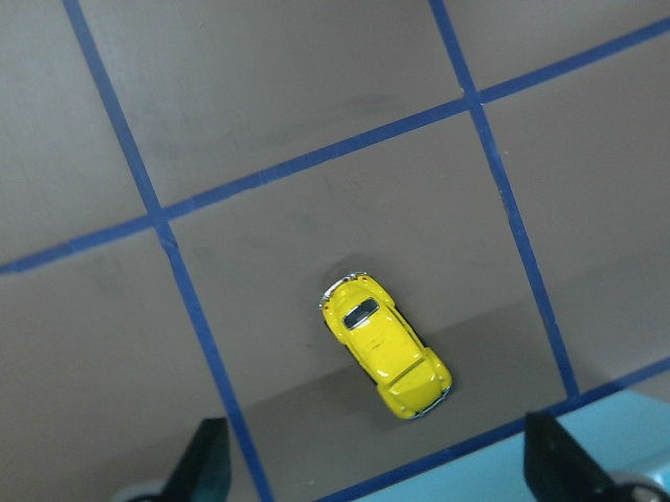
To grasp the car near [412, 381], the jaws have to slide right.
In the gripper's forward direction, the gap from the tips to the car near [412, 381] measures 17 cm.
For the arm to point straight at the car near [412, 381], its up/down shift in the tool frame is 5 cm down.
